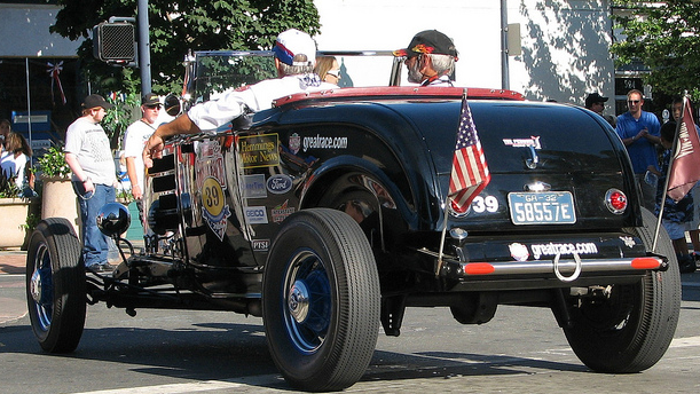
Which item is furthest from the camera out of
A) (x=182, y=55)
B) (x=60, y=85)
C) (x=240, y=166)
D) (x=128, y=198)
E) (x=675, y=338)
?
(x=60, y=85)

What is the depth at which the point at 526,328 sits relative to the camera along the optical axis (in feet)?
26.1

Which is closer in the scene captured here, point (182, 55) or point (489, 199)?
point (489, 199)

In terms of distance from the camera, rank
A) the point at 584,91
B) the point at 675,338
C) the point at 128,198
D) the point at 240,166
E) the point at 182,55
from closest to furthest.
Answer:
the point at 240,166, the point at 675,338, the point at 128,198, the point at 182,55, the point at 584,91

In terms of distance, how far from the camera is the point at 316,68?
7.78m

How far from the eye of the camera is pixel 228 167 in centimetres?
610

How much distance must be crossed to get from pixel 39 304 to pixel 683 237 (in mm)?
7041

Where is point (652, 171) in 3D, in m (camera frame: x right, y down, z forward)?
(3.16, -0.27, 12.39)

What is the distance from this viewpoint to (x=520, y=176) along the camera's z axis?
16.7 ft

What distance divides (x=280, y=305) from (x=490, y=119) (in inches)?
49.2

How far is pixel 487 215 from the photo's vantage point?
4.99m

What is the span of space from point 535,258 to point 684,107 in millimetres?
1233

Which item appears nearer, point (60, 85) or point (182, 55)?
point (182, 55)

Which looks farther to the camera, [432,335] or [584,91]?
[584,91]

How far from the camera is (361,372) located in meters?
4.96

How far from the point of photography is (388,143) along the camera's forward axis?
5.05 metres

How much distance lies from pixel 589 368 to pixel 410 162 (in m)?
1.69

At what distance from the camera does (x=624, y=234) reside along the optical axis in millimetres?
5300

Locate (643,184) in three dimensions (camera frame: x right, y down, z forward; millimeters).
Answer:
(3030, -124, 12248)

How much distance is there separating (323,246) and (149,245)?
260cm

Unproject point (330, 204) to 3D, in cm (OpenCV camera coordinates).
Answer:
(-9, 3, 556)

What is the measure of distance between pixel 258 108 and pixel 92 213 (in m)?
6.37

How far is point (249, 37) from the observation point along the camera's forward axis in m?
19.5
